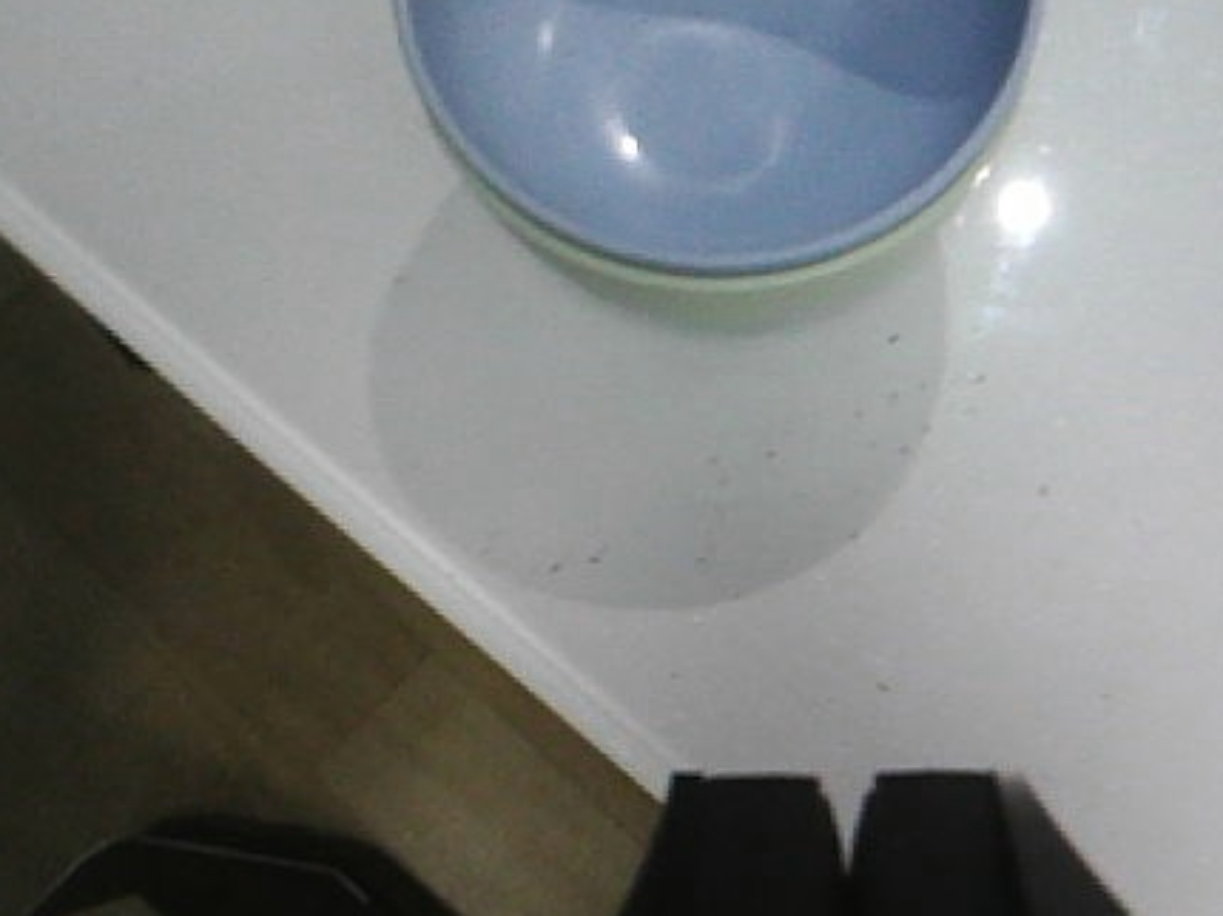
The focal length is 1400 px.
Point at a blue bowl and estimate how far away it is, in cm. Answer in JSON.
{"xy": [706, 64], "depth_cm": 34.8}
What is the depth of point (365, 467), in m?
0.331
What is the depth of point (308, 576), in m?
1.144
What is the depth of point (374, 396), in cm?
33.7
